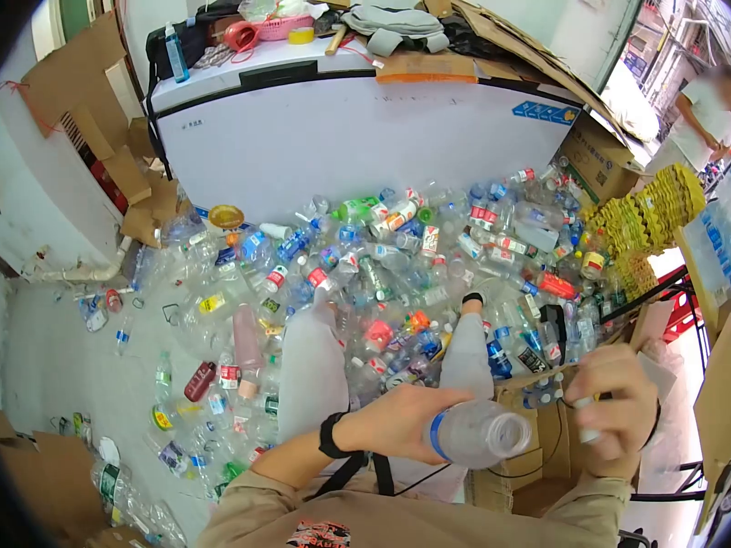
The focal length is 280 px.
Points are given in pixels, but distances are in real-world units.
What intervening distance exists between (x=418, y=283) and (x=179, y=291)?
3.474 feet

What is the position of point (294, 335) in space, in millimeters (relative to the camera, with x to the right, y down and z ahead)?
(-147, 126, 559)

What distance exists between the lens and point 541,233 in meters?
1.153

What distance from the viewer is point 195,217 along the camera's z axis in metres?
1.193

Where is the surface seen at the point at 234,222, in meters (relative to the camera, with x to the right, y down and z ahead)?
(-0.583, -0.225, 1.140)

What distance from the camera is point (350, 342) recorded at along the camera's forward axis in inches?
36.61

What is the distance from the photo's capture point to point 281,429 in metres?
0.518

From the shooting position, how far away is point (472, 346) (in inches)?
32.90

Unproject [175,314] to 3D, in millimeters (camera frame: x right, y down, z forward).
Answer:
(-831, 180, 1012)

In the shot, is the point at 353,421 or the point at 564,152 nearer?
the point at 353,421

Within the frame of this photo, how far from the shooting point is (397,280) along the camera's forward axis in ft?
3.320

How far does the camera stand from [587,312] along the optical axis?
3.487 feet

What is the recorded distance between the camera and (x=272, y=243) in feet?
3.819

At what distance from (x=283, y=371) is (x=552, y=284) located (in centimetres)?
117.4

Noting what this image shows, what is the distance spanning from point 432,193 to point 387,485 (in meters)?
1.157

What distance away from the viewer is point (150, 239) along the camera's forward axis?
121.4cm

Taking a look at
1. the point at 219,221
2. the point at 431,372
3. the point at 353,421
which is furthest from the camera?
the point at 219,221

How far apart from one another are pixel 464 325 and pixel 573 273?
628mm

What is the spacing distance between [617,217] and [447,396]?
4.764ft

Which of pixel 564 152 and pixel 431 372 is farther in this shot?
pixel 564 152

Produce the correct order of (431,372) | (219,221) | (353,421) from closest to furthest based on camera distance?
1. (353,421)
2. (431,372)
3. (219,221)

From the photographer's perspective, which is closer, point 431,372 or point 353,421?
point 353,421

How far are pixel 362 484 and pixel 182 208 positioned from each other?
5.184 feet
